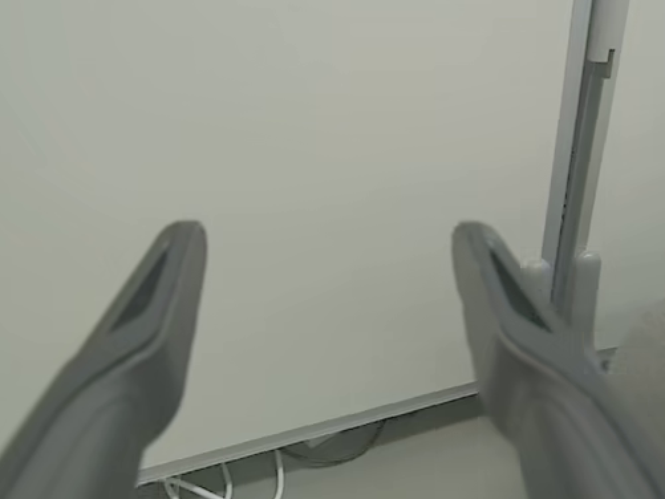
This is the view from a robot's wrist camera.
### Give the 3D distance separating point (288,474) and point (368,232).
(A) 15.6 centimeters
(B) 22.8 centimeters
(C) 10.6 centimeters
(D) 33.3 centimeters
(D)

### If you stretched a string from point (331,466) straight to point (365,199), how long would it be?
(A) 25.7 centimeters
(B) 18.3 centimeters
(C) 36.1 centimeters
(C)

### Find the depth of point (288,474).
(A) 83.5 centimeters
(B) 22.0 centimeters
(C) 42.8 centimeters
(A)

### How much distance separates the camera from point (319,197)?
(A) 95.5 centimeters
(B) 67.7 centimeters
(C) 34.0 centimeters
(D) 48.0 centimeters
(B)

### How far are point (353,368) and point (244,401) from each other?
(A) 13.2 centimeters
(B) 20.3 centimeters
(A)

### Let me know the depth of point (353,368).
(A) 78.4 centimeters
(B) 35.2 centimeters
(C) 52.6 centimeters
(A)

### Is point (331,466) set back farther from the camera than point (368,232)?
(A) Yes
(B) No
(A)

